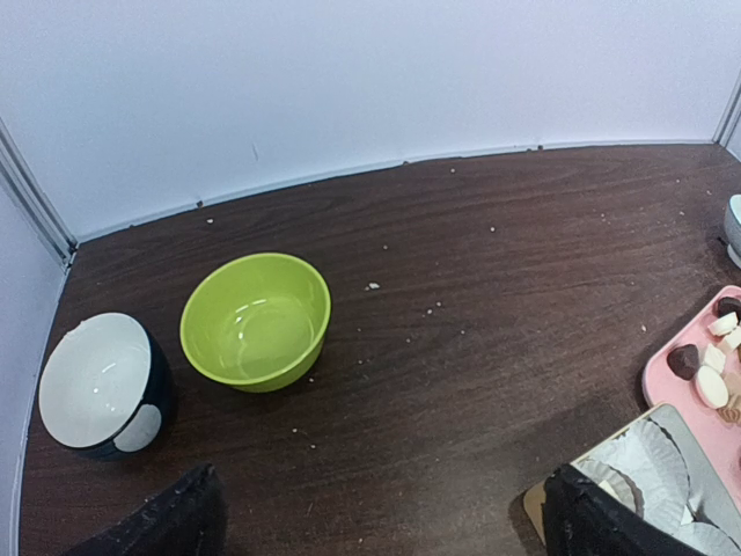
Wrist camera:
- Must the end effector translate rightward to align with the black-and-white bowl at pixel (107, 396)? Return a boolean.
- False
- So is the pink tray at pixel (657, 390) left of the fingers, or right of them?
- Should be right.
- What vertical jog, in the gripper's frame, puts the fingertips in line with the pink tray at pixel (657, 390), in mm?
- In gripper coordinates, the vertical correction needed to align with the pink tray at pixel (657, 390) is 94 millimetres down.
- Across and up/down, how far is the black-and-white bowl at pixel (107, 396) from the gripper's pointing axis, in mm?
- Move 227 millimetres to the left and 100 millimetres down.
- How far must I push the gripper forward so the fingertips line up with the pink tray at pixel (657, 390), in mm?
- About 138 millimetres.
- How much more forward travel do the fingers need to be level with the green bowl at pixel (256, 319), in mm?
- About 208 millimetres.
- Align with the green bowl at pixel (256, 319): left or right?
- Hmm, left.
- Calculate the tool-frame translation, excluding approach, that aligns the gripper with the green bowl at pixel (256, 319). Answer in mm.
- The in-plane displacement from the gripper axis to the green bowl at pixel (256, 319) amounts to 105 millimetres to the left and 63 millimetres down.
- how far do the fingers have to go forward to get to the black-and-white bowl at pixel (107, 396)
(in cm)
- Approximately 13.4 centimetres.
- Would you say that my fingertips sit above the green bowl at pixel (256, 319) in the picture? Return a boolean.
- False.
